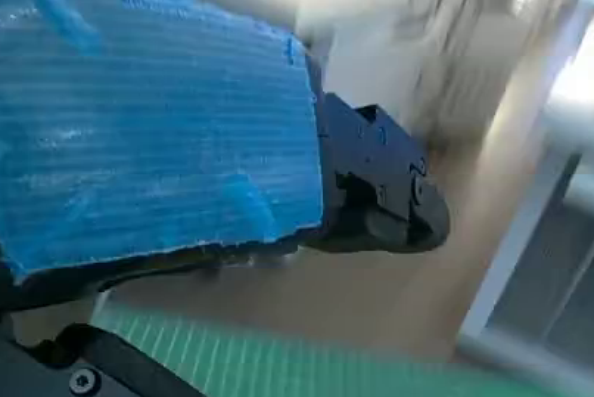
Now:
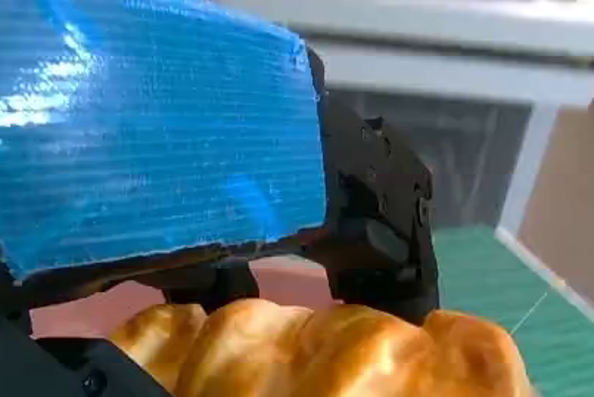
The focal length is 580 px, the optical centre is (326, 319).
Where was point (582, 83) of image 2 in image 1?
out of view
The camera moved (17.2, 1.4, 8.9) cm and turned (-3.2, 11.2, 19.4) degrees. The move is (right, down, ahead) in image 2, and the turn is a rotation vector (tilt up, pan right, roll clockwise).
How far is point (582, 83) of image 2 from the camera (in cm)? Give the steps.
Match in image 1: out of view, so can't triangulate
Estimated depth ≈ 95.9 cm
